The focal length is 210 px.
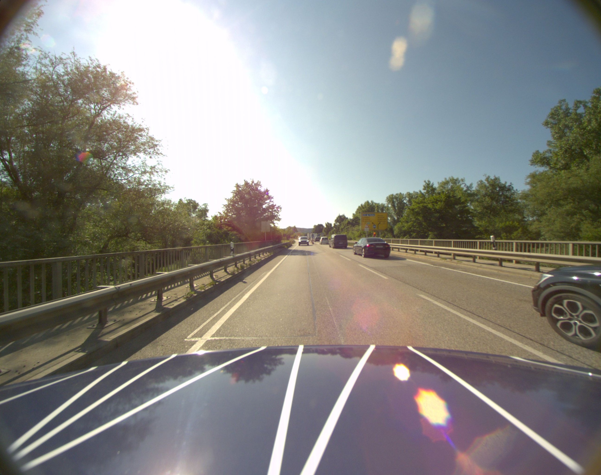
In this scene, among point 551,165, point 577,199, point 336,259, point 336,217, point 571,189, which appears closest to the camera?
point 336,259

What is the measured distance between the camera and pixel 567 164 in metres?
29.6

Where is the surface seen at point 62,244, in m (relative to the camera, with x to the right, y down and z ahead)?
(-10.13, 0.20, 8.94)

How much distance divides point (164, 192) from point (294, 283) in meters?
9.96

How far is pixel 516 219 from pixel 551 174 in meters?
8.45

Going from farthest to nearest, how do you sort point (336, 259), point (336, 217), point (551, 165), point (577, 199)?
point (336, 217) > point (551, 165) > point (577, 199) > point (336, 259)

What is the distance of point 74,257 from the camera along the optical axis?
9.01m

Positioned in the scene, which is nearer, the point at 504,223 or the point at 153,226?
the point at 153,226

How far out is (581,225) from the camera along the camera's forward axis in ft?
76.4

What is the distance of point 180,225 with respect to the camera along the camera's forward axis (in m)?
10.0

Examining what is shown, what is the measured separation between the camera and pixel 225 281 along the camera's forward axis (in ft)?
24.5

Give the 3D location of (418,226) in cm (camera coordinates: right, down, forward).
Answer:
(1409, -157, 2551)

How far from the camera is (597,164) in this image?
21750 millimetres

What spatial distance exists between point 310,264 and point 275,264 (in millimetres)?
2234

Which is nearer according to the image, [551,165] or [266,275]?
[266,275]

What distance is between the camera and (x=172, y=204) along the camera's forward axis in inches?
472

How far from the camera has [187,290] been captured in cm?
618

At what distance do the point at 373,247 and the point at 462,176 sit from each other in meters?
67.9

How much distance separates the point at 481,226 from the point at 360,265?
25705 mm

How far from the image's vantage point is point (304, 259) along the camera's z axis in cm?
1563

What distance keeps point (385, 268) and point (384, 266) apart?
740 millimetres

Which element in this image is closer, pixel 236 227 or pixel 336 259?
pixel 336 259

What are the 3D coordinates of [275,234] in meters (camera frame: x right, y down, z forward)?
(-3.90, -0.82, 31.65)
